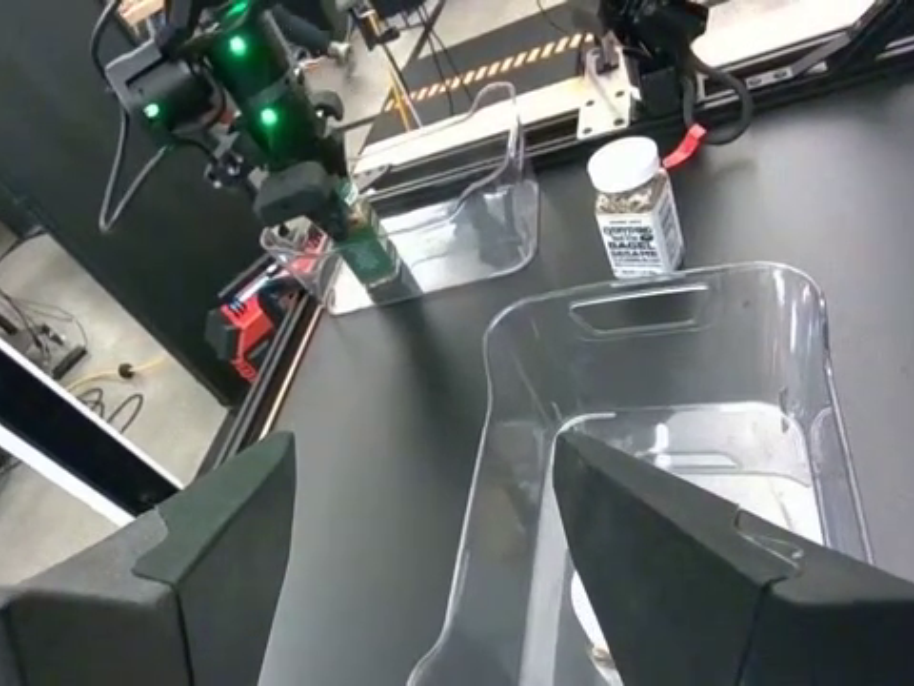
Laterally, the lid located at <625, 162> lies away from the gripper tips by 16.0 centimetres right.
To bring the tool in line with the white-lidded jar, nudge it right.
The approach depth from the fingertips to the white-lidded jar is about 33.0 centimetres.
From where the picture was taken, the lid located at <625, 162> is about 41.4 centimetres away.
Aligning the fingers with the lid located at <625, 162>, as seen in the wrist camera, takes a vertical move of 3.1 centimetres up.
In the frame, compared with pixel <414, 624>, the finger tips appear higher.
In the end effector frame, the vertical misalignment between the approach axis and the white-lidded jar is 0.3 centimetres up.
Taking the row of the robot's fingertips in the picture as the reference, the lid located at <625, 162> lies above it.
